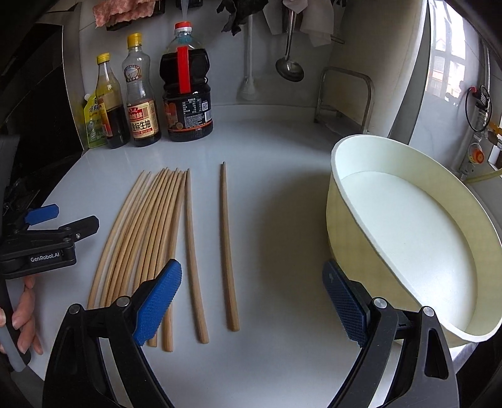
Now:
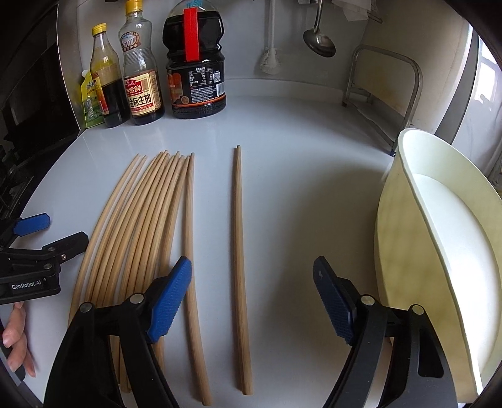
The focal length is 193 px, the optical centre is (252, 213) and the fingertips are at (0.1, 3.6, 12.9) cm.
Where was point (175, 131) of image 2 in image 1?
[172, 152]
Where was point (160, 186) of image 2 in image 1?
[164, 195]
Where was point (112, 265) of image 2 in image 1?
[128, 259]
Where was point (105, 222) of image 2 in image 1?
[121, 223]
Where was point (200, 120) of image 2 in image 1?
[192, 142]
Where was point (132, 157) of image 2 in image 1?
[138, 172]
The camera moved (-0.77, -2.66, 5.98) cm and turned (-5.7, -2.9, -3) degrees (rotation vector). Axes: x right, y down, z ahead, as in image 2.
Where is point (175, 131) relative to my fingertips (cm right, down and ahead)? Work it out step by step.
In image 1: (172, 152)
Lens distortion: too large to triangulate
Depth ≈ 26.3 cm
Right of the camera ≈ -11.8 cm
Down from the camera ≈ -12.7 cm
From the fingertips = (right, down, depth) - fingertips = (-11.8, -12.7, 26.3) - (0.1, 3.6, 12.9) = (-11.9, -16.3, 13.4) cm
Would closing now pinch that exact spot? no
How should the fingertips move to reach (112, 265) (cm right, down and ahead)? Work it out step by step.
In image 1: (128, 259)
Lens distortion: too large to triangulate
Depth ≈ 12.3 cm
Right of the camera ≈ -11.4 cm
Down from the camera ≈ 4.2 cm
From the fingertips = (right, down, depth) - fingertips = (-11.4, 4.2, 12.3) - (0.1, 3.6, 12.9) = (-11.5, 0.6, -0.6) cm
Would closing now pinch that exact spot? no
